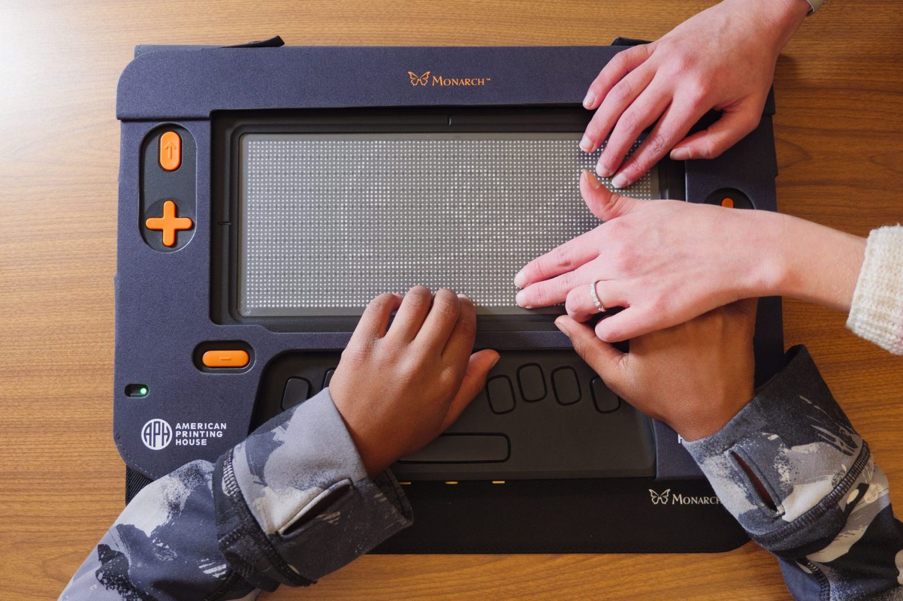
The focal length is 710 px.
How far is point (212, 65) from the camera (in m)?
0.406
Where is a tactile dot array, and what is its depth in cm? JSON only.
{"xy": [402, 217], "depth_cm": 40.5}
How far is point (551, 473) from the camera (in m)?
0.390
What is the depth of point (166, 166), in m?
0.406
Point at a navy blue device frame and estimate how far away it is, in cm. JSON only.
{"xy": [326, 82], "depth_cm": 40.5}
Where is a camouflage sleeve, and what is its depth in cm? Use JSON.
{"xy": [249, 517], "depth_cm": 34.2}
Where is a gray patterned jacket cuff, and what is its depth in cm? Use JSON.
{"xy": [786, 462], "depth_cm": 35.9}
